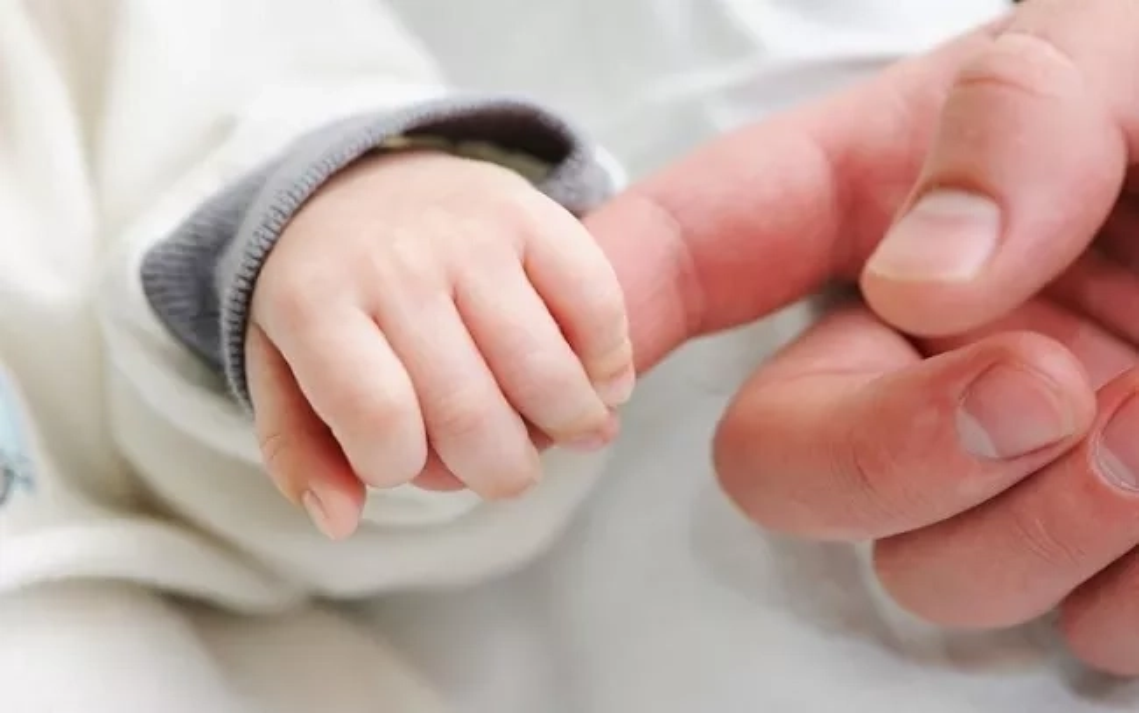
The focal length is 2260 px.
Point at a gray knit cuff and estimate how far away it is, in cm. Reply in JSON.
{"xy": [279, 190], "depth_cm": 27.1}
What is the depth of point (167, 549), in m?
0.292
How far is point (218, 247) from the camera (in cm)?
28.3
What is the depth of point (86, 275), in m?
0.303
